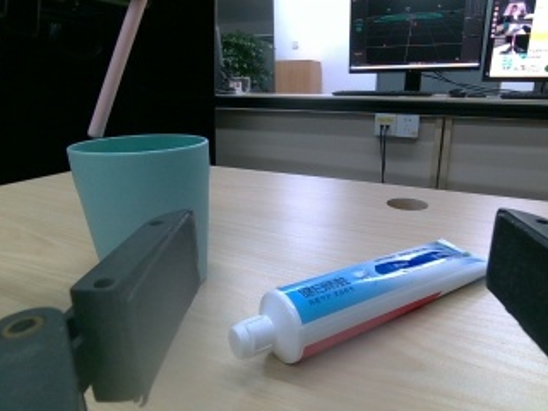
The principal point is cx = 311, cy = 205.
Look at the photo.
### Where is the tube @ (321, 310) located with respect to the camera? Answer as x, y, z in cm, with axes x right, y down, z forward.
[0.5, 5.3, 18.5]

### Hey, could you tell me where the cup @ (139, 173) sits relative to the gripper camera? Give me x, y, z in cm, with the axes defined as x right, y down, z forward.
[-9.7, -1.8, 21.1]

